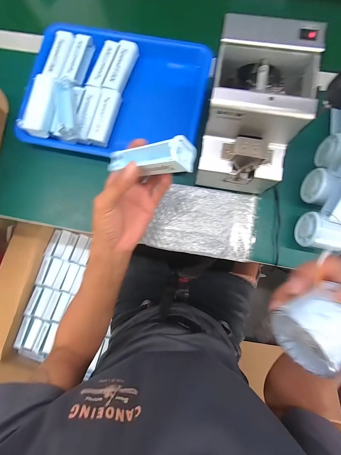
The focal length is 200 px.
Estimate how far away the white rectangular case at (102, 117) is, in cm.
38.1
